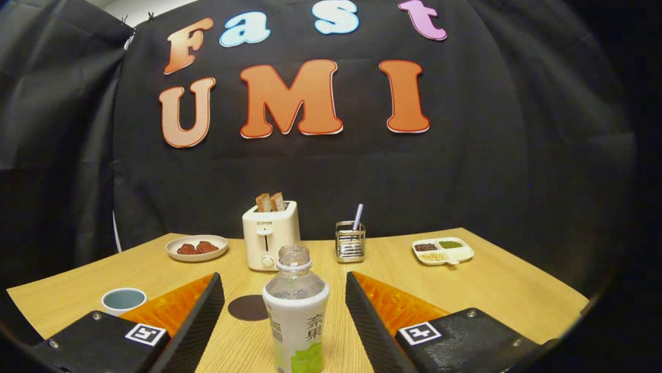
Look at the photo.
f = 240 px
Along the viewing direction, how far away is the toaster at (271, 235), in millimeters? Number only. 536
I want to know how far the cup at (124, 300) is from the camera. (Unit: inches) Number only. 8.8
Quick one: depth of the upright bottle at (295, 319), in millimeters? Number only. 185
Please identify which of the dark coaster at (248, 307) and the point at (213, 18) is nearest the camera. dark coaster at (248, 307)
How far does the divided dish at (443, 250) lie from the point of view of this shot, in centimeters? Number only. 57.3
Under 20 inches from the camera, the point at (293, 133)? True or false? False.
